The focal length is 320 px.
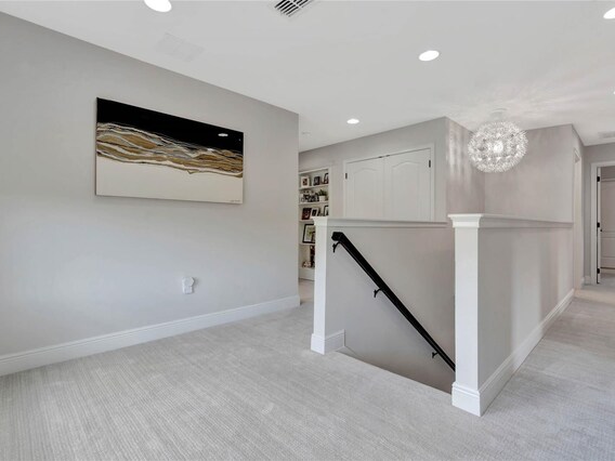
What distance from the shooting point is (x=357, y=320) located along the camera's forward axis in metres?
2.68

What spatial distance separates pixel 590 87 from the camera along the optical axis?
122 inches

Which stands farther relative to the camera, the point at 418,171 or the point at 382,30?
the point at 418,171

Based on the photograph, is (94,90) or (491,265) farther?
(94,90)

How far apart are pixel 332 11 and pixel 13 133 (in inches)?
89.5

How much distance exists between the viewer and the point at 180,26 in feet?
7.37

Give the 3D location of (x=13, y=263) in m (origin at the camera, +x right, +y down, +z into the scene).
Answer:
(-1.97, 0.22, 2.14)

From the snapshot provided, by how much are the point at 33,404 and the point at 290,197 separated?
2.78 meters

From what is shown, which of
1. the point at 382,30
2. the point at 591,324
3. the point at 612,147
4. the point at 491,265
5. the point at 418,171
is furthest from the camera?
the point at 612,147

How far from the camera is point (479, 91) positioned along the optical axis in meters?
3.25

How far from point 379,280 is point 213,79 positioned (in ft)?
7.95

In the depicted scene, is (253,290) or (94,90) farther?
(253,290)

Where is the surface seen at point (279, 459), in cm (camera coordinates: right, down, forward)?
(-12, 96, 133)

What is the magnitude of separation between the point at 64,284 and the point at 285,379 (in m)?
1.75

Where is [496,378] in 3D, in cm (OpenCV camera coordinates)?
(112, 87, 185)

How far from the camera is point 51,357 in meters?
2.27

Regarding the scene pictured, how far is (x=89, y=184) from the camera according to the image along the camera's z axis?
243 cm

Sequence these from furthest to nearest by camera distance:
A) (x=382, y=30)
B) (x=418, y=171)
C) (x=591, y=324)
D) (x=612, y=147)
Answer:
(x=612, y=147)
(x=418, y=171)
(x=591, y=324)
(x=382, y=30)

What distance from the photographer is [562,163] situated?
14.2 ft

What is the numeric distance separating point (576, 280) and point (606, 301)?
33.6 inches

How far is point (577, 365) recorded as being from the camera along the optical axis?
223 centimetres

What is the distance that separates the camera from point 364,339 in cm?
273

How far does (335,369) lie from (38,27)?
314 centimetres
